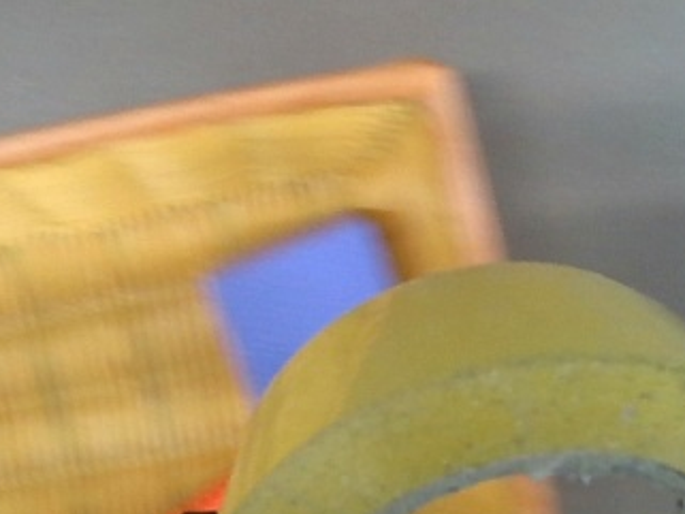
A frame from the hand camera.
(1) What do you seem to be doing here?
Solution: I seem to be moving a roll of tape into or out of a tray.
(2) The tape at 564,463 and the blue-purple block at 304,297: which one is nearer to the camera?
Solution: The tape.
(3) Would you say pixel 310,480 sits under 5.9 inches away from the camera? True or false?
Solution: True.
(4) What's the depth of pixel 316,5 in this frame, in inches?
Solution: 13.7 inches.
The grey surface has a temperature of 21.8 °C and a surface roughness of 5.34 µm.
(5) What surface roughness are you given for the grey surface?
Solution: 5.34 µm
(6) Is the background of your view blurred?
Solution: Yes, it is blurred.
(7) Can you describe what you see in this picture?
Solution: A yellowish roll of tape is close to the camera, in front of a blurry yellow-orange tray holding a blue-purple block, with a grey surface behind.
